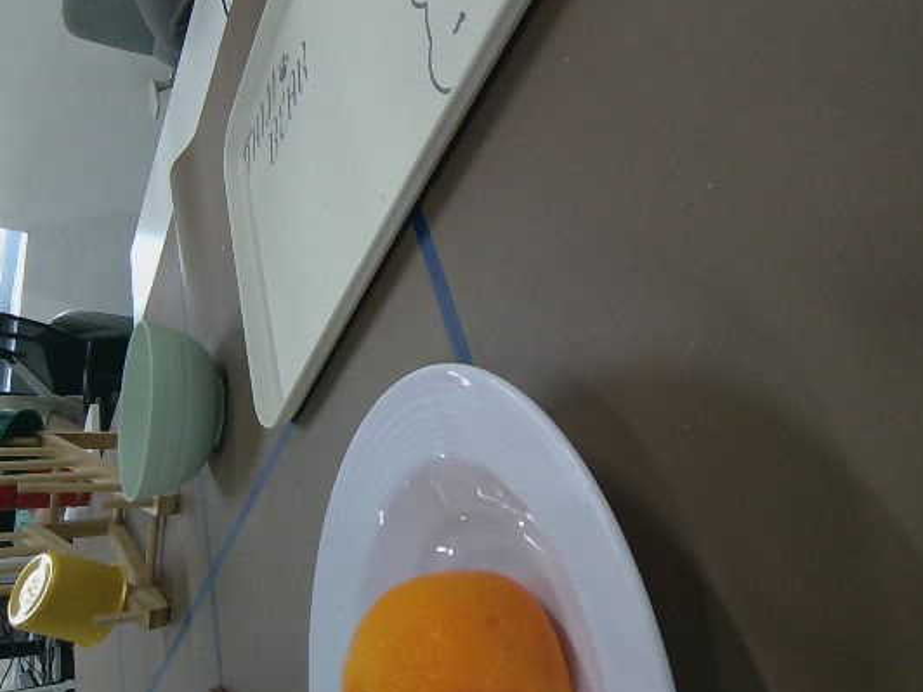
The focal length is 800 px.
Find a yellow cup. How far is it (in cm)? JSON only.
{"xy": [59, 599], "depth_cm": 68.7}
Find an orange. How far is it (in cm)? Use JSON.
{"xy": [457, 651], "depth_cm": 21.9}
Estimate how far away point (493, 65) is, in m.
0.309
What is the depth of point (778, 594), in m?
0.189
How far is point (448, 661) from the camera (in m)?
0.217
